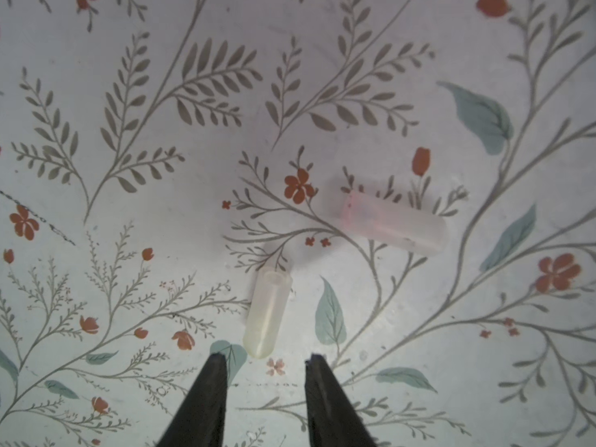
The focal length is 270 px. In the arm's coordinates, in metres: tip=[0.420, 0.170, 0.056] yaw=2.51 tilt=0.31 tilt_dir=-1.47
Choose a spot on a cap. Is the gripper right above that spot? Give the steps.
Cap: at (265, 315)
Spot straight below the gripper: (279, 308)
Gap right in the picture ≈ -0.007 m
Gap up in the picture ≈ -0.004 m
Picture right, in the arm's axes = (cos(yaw), sin(yaw)) = (cos(2.51), sin(2.51)) = (-0.807, 0.590)
Picture up, in the arm's axes = (-sin(yaw), cos(yaw)) = (-0.590, -0.807)
Move = gap right × picture right + gap up × picture up = -0.007 × (-0.807, 0.590) + (-0.004) × (-0.590, -0.807) = (0.008, -0.001) m
Target = tip + move = (0.420, 0.170) + (0.008, -0.001) = (0.428, 0.169) m
Length of the move = √(0.008² + (-0.001)²) = 0.008 m
Lined up (within 0.02 m)? 0.008 < 0.02, so yes
